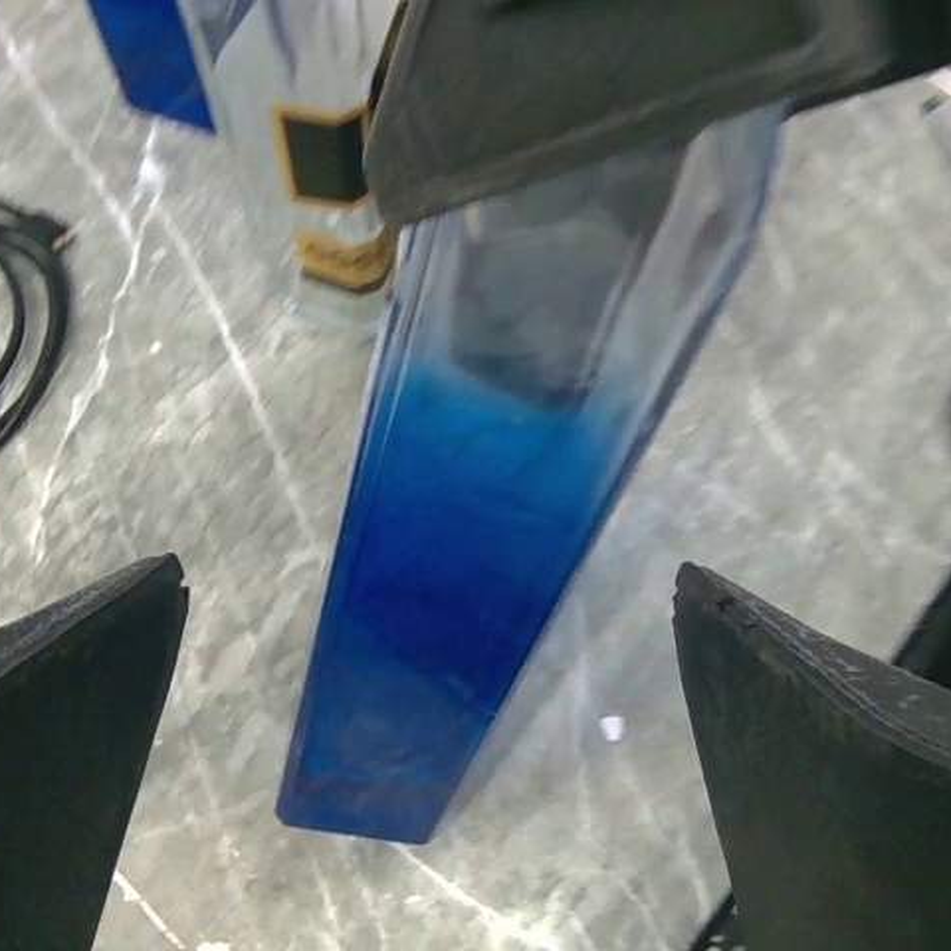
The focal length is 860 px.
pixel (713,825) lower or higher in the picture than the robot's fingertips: lower
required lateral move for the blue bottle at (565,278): right
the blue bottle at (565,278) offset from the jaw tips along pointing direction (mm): 36
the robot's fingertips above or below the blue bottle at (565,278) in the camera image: below
